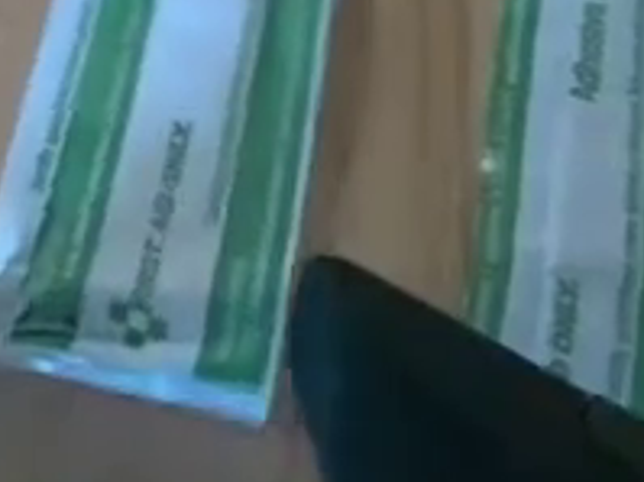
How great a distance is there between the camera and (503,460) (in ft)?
0.248

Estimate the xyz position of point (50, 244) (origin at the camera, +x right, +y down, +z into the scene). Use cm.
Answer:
(-2.4, 0.0, 9.3)

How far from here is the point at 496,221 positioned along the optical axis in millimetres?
102

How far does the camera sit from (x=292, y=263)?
9.7 centimetres

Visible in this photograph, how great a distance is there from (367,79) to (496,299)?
0.024 meters

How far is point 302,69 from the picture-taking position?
103 mm

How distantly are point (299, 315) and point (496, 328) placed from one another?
0.058 ft

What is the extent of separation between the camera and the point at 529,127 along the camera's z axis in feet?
0.350

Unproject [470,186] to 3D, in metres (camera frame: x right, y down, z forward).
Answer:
(0.013, -0.005, 0.103)

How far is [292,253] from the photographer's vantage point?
97mm

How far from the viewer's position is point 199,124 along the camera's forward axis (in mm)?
100

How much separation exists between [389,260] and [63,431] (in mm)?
33

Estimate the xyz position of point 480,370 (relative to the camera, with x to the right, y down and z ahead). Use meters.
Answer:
(0.011, 0.010, 0.085)

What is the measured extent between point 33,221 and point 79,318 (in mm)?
10

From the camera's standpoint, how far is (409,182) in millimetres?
102

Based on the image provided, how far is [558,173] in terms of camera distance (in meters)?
0.105
